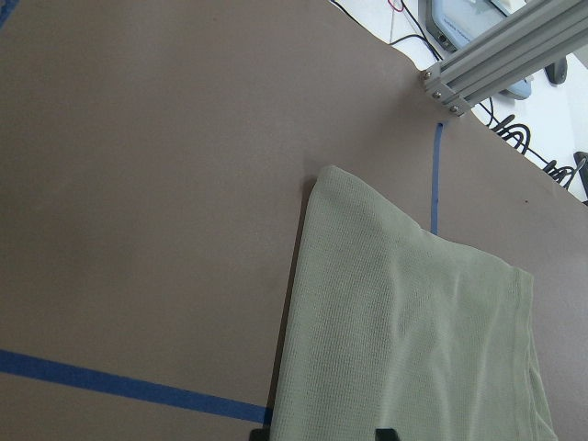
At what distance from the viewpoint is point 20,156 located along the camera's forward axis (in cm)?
24.0

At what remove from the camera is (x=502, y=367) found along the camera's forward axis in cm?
44.0

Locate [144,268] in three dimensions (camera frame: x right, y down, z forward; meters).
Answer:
(-0.092, 0.028, 0.262)

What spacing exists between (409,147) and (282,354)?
269 millimetres

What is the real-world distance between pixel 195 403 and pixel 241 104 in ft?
0.728

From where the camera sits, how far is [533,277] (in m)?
0.528

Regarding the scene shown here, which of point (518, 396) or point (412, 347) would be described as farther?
point (518, 396)

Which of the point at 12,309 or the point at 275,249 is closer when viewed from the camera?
the point at 12,309

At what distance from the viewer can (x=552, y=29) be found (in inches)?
15.71

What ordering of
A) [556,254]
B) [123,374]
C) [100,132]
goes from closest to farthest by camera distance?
[123,374], [100,132], [556,254]

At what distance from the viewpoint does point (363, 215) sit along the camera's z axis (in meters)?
0.377

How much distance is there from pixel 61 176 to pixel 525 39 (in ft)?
1.411

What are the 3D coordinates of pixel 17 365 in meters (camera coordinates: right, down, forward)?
(-0.139, 0.071, 0.213)

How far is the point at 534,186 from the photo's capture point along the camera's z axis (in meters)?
0.606

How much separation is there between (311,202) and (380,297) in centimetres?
10.2

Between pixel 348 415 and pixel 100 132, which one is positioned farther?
pixel 348 415

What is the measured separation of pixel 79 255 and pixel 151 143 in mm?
89

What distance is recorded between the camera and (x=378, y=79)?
461 millimetres

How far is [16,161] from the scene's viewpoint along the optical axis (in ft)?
0.782

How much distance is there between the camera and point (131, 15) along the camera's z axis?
308mm

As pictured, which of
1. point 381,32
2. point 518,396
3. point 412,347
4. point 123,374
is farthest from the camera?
point 381,32

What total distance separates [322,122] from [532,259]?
0.347 meters

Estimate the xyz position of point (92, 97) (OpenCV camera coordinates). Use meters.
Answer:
(-0.130, -0.080, 0.274)
